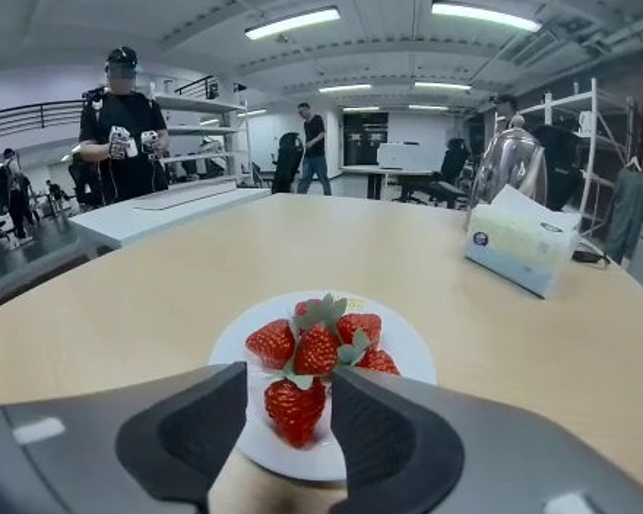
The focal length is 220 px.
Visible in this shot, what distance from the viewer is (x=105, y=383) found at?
105mm

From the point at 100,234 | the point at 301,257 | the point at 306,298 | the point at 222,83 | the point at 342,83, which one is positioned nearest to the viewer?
the point at 306,298

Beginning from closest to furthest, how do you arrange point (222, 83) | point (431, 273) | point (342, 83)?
point (431, 273) < point (222, 83) < point (342, 83)

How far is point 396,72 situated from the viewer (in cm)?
387.9

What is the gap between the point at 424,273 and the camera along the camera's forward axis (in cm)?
26.6

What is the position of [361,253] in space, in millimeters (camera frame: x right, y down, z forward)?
(58, -5, 318)

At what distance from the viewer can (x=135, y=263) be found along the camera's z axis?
0.28 metres

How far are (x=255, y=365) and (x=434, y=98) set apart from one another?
21.237 ft

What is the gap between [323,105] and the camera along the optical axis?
5001 mm

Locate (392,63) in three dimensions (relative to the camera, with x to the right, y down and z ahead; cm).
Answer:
(149.9, -375.2, 348.9)

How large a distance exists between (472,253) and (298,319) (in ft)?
0.92

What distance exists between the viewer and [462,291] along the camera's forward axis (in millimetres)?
232

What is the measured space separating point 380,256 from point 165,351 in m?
0.28

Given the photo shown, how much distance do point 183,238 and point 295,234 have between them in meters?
0.22

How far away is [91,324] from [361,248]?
358mm

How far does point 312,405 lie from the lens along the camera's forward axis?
98 mm

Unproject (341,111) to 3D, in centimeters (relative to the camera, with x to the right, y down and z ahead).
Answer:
(58.1, -368.0, 507.7)

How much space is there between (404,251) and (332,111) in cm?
599.9

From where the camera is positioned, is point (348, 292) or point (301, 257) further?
point (301, 257)

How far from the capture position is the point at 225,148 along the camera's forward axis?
12.359ft

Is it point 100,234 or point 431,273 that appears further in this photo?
point 100,234

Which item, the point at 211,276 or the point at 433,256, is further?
the point at 433,256

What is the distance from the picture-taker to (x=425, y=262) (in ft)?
0.97
